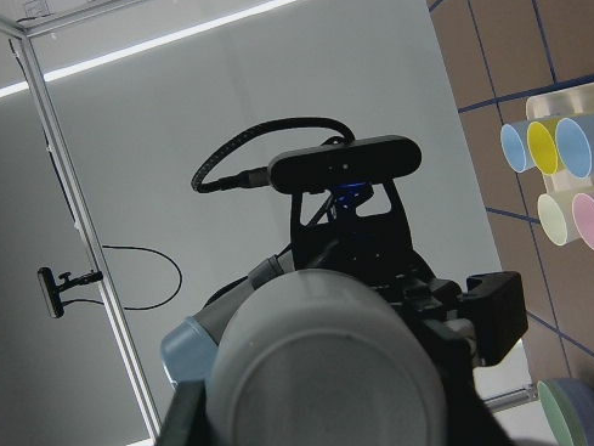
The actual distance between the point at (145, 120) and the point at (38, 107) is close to 108 centimeters.
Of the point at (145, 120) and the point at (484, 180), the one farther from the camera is the point at (145, 120).
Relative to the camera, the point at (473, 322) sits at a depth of 24 centimeters.
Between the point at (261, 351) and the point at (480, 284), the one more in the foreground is the point at (261, 351).
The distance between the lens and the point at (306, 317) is 15 centimeters.
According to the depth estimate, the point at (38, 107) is 128 centimeters from the camera.
